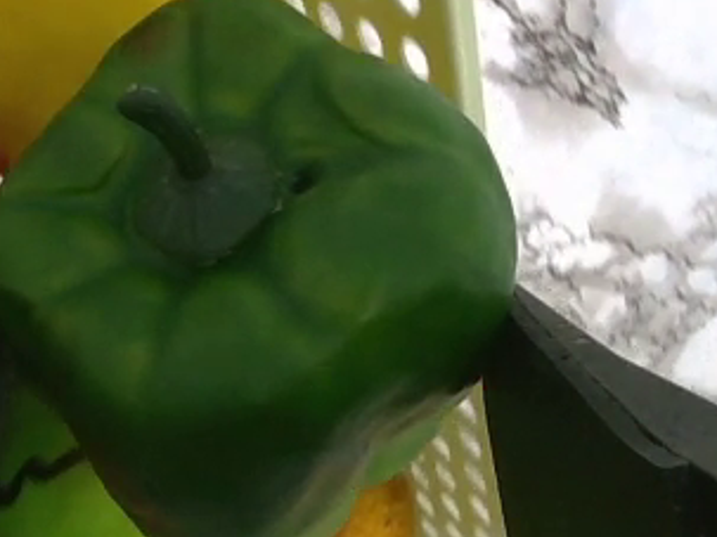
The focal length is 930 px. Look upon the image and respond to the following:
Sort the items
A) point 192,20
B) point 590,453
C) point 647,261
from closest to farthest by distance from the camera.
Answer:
point 590,453 → point 192,20 → point 647,261

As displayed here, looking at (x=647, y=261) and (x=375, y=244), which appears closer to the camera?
(x=375, y=244)

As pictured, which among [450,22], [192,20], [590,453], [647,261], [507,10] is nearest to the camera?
[590,453]

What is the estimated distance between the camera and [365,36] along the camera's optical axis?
0.201 metres

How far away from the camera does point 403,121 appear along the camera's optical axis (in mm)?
118

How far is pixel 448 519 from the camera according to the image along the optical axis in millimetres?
307

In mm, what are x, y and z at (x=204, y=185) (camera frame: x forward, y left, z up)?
(112, 19, 10)

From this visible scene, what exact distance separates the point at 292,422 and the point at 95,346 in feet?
0.082

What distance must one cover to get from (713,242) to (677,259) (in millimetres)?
22

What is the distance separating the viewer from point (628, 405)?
95mm

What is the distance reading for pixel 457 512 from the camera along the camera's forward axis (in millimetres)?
295

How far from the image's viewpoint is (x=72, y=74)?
0.161 meters

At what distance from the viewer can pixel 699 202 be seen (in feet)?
1.298

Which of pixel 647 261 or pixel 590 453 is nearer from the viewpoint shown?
pixel 590 453

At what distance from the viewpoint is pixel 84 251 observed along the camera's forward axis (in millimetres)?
114

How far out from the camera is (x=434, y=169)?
0.377 ft

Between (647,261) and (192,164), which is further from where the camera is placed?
(647,261)

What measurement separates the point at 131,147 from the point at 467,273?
46 mm

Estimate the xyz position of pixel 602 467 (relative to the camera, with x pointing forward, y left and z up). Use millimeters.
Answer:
(93, -23, -19)

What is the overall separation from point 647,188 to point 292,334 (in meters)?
0.294

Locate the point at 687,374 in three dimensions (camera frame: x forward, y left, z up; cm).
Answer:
(45.9, -15.5, -5.0)

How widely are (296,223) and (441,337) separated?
2.2 cm

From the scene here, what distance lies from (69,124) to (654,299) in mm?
336
